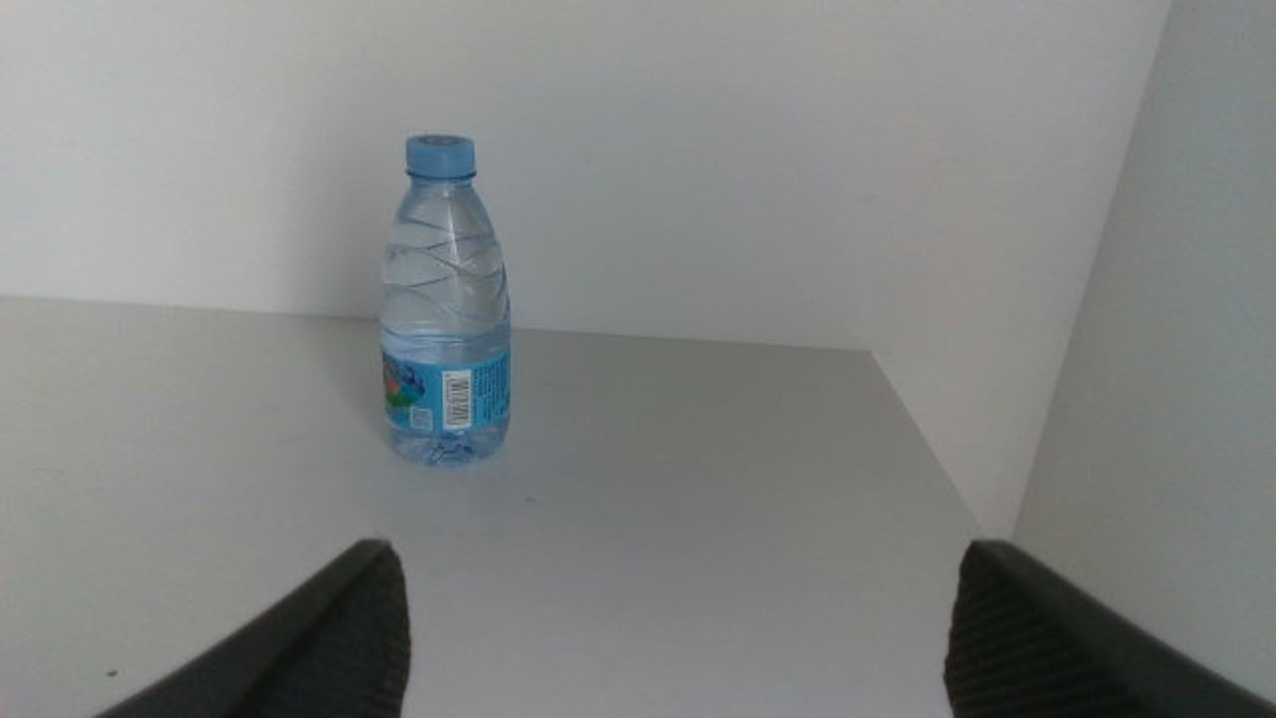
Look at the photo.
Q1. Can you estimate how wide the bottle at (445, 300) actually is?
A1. 2.5 inches

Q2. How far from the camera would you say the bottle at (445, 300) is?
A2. 18.0 inches

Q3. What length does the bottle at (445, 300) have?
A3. 6.7 inches

